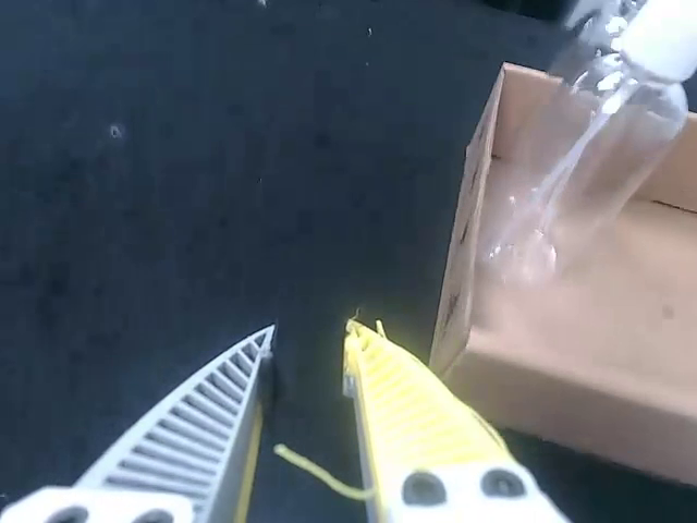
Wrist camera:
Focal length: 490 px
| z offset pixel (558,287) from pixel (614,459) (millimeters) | 48 |
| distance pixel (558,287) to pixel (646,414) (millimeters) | 87 |
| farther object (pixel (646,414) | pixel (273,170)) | pixel (273,170) |
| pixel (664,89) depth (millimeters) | 155 |
